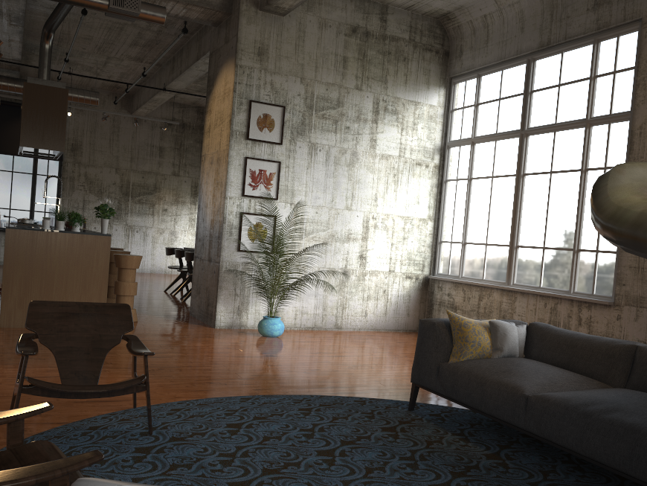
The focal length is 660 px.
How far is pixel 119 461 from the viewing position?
12.8ft

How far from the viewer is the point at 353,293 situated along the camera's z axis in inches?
418

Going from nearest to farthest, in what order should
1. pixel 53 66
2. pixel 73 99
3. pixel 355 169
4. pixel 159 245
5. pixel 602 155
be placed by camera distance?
pixel 602 155, pixel 355 169, pixel 73 99, pixel 53 66, pixel 159 245

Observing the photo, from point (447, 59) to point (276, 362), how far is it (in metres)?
6.45

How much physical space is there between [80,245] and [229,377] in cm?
339

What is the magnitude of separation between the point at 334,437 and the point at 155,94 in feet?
44.8

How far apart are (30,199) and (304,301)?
11.9 m

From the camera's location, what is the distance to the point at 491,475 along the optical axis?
4139 mm

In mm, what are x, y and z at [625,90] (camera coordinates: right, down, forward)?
(3665, -1852, 7983)

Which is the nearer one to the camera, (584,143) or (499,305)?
(584,143)

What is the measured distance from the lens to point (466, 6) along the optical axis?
10.4m

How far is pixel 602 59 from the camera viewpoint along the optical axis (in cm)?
835

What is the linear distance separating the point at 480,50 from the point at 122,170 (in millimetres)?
12629

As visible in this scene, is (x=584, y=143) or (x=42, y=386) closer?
(x=42, y=386)

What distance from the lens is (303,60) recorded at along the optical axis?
1011 cm

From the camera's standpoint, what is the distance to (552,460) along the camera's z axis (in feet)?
14.9

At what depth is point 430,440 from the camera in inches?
189

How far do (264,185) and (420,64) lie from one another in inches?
136

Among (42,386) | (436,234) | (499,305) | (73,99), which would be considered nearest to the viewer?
(42,386)

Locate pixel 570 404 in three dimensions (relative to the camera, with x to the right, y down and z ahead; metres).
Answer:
(1.55, 1.01, 4.06)

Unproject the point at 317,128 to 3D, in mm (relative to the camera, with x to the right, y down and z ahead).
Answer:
(-95, -1764, 10247)

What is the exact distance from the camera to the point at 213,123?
1053 centimetres

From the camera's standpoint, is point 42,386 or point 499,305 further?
point 499,305
